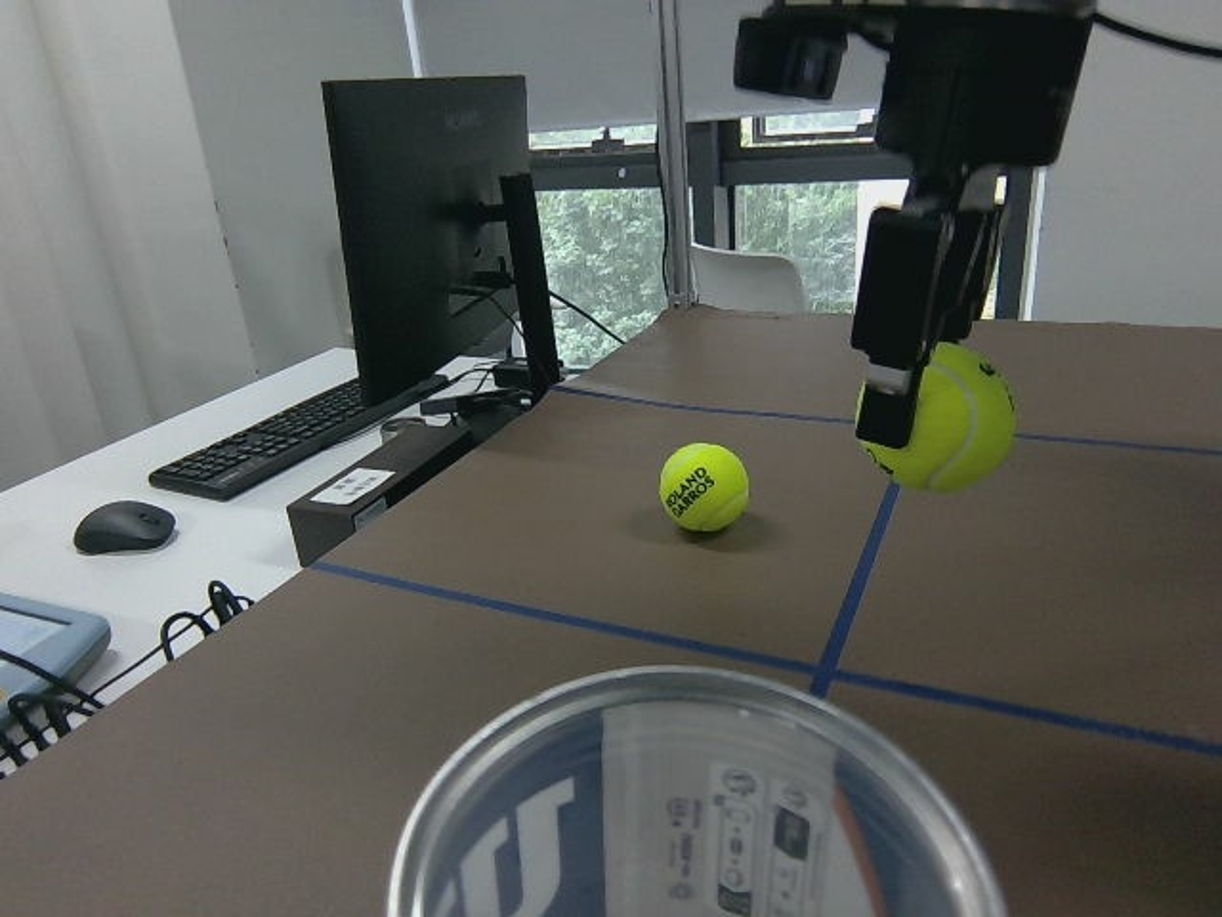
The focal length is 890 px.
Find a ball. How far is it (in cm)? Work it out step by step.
Location: (701, 488)
Opposite edges: (659, 488), (747, 488)
Apparent size = 747 - 659 = 88 px
Actual size ≈ 6.6 cm
Distance from the camera = focal length × actual size / apparent size = 890 × 6.6 / 88 = 66.8 cm
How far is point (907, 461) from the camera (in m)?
0.387
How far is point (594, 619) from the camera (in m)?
0.592
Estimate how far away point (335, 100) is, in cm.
80.2
